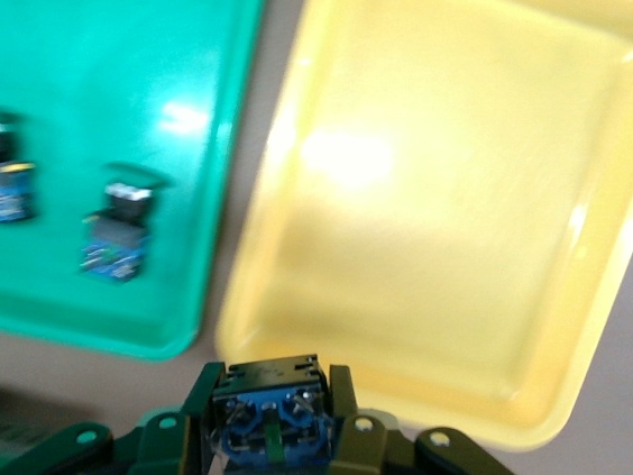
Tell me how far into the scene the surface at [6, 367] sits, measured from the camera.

I'd estimate 32.1 cm.

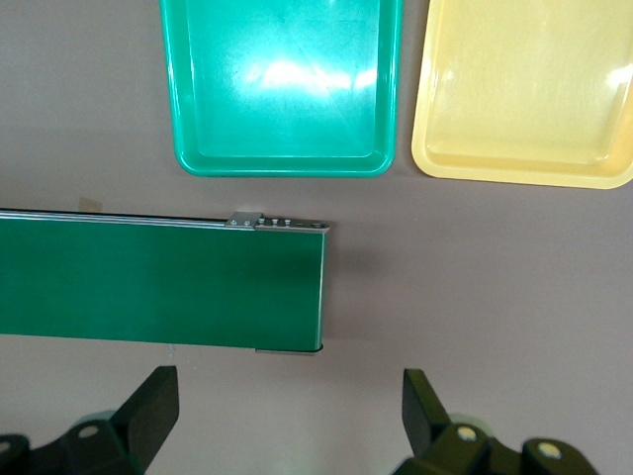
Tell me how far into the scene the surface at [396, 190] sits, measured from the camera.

I'd estimate 46.8 cm.

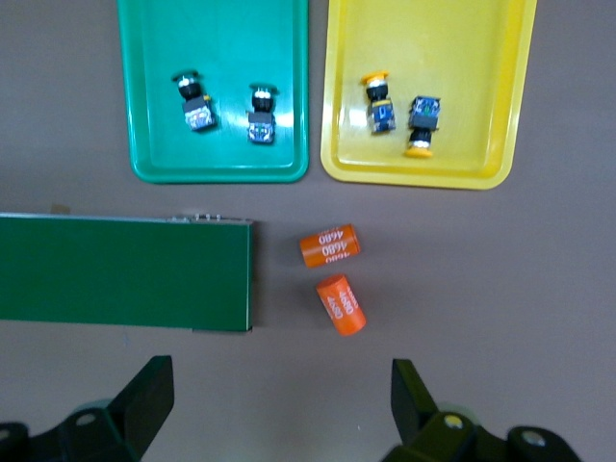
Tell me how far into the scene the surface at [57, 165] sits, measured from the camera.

I'd estimate 55.3 cm.

